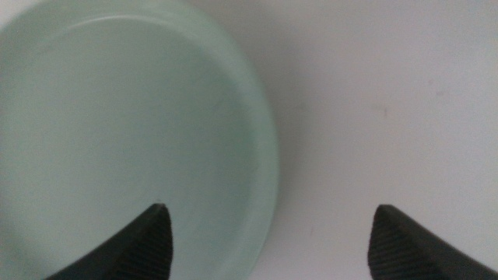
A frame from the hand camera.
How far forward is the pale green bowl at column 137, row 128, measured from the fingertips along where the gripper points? About 88 mm.
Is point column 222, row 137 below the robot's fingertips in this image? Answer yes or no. No.
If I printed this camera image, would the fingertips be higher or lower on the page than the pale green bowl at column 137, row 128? Lower.
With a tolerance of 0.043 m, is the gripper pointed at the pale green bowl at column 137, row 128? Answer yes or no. No.
